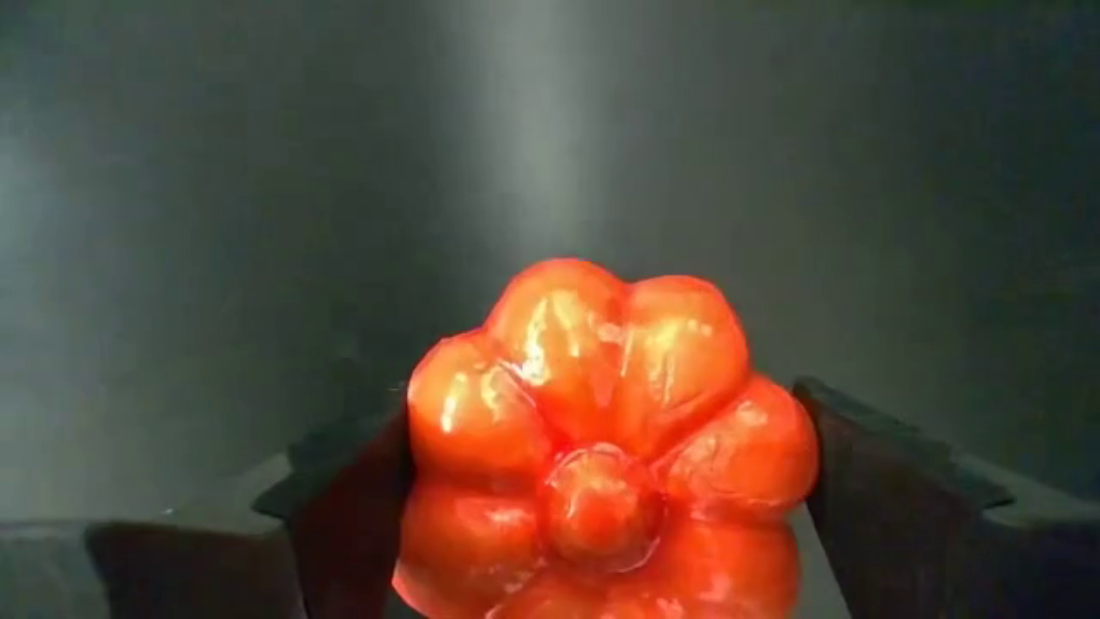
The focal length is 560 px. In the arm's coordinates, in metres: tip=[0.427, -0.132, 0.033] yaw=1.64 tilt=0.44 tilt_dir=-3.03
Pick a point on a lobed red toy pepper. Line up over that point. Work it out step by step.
Lobed red toy pepper: at (600, 449)
Where the gripper would land: (605, 411)
Offset right in the picture ≈ -0.002 m
Offset up in the picture ≈ -0.004 m
Picture right, in the arm's axes = (cos(yaw), sin(yaw)) = (cos(1.64), sin(1.64)) = (-0.069, 0.998)
Picture up, in the arm's axes = (-sin(yaw), cos(yaw)) = (-0.998, -0.069)
Move = offset right × picture right + offset up × picture up = -0.002 × (-0.069, 0.998) + (-0.004) × (-0.998, -0.069) = (0.004, -0.002) m
Goal = tip + move = (0.427, -0.132) + (0.004, -0.002) = (0.431, -0.134) m
Distance to move = √(0.004² + (-0.002)²) = 0.004 m
Lined up before moving (within 0.02 m)? 0.004 < 0.02, so yes
